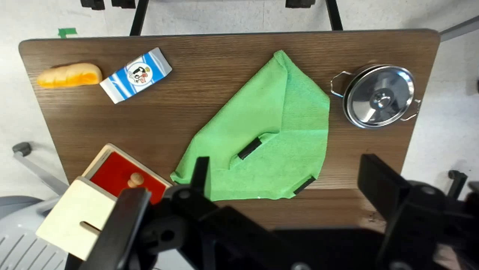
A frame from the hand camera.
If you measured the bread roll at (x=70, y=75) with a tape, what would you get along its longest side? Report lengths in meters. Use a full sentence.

The actual length of the bread roll at (x=70, y=75) is close to 0.100 meters.

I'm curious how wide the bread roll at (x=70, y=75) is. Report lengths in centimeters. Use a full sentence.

To fit around the bread roll at (x=70, y=75), the fingers should spread 3.3 centimeters.

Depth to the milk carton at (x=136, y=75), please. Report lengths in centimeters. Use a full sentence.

The milk carton at (x=136, y=75) sits 39.4 centimeters from the camera.

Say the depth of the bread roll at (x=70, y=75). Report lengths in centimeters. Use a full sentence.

The distance from the camera to the bread roll at (x=70, y=75) is 41.6 centimeters.

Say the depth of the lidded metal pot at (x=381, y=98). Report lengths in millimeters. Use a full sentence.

The lidded metal pot at (x=381, y=98) sits 410 millimeters from the camera.

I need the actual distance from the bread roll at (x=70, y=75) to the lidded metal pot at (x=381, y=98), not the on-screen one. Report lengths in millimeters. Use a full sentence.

The bread roll at (x=70, y=75) and the lidded metal pot at (x=381, y=98) sit about 470 millimeters from each other.

